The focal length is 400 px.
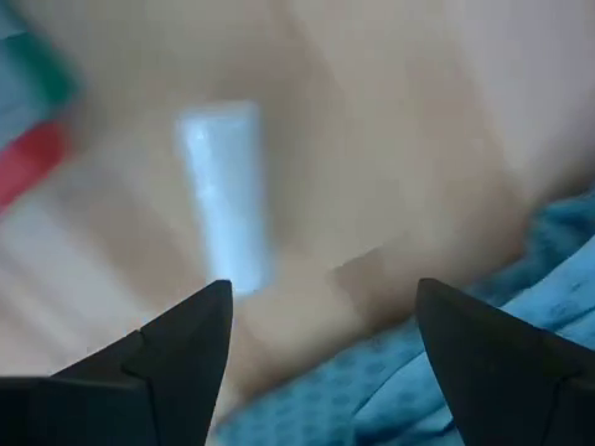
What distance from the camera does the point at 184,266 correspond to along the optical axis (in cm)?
19.2

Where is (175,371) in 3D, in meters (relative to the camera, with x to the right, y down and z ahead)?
(-0.020, 0.025, 0.066)

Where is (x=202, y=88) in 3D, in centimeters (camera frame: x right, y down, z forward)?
(-3.6, -5.0, 14.9)

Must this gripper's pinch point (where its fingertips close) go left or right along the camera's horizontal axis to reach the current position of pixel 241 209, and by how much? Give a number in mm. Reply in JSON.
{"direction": "left", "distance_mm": 29}

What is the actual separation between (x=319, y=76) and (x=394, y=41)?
2.8 centimetres

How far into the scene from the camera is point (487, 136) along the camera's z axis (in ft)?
0.511

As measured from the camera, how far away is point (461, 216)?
6.83 inches

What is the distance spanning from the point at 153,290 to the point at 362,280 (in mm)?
105

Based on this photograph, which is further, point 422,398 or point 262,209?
point 422,398

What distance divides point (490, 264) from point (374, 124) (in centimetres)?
8.7

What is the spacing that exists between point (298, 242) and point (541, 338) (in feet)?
0.395

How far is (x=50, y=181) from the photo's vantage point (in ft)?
0.560

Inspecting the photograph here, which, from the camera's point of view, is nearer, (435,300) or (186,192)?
(435,300)

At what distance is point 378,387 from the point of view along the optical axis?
0.695 feet

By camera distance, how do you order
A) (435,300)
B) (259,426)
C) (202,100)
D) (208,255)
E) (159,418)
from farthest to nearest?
(259,426) > (208,255) > (202,100) > (435,300) > (159,418)

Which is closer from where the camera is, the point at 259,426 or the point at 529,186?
the point at 529,186

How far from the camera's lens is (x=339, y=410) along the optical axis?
0.223 m

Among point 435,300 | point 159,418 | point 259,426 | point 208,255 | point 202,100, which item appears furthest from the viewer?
point 259,426

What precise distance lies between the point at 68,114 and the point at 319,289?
133 millimetres

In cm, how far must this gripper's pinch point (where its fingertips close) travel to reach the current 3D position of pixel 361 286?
8.9

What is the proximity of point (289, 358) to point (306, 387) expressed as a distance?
18mm

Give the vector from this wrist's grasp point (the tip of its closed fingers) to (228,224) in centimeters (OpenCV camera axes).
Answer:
(-3.4, -1.8, 4.5)

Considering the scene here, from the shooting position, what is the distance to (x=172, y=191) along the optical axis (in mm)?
171

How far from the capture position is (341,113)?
0.153 meters

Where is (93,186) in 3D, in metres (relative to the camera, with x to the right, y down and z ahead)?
(-0.089, -0.016, 0.171)

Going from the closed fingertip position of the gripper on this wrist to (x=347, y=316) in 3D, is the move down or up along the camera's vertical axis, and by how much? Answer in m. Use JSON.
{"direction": "down", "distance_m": 0.029}

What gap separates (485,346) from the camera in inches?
2.95
